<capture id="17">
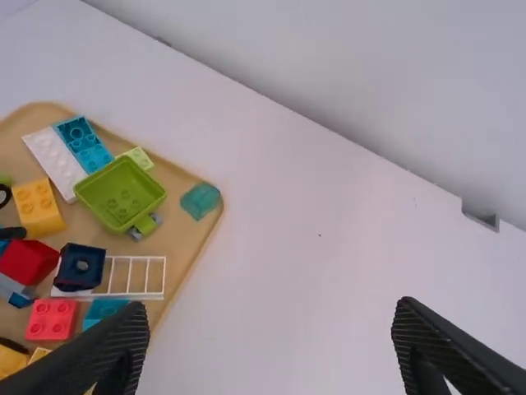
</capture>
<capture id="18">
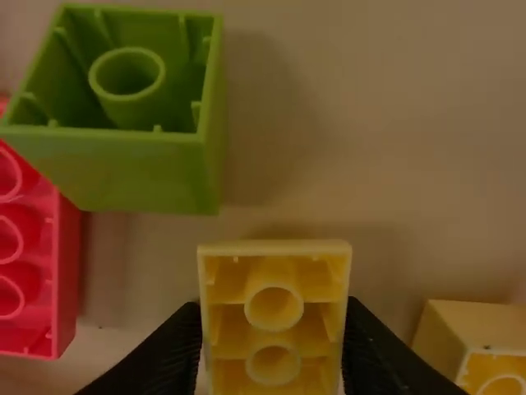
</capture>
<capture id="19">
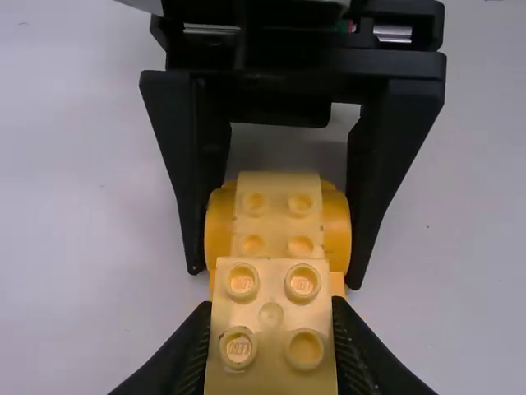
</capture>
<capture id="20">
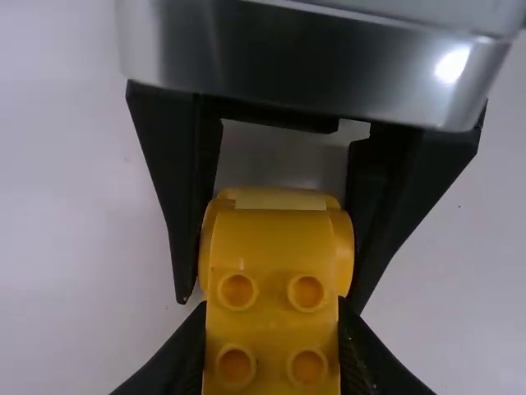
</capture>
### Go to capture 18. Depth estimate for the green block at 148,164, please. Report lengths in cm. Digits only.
5.7

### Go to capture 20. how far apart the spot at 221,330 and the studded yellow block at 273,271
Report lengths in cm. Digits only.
1.8

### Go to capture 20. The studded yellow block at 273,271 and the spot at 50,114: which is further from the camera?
spot at 50,114

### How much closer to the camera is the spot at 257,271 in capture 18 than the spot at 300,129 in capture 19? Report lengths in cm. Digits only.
10.7

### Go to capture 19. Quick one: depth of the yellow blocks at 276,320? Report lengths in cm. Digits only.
8.3

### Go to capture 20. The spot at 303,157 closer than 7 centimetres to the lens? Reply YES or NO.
NO.

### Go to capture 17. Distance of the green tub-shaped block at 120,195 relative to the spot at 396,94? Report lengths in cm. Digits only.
38.2

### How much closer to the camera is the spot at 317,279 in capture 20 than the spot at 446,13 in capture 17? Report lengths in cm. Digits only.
27.9

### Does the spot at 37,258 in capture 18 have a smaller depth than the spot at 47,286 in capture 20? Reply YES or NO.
YES.

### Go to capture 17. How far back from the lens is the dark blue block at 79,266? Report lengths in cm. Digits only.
27.1

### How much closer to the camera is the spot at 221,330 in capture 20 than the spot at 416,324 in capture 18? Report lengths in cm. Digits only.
2.8

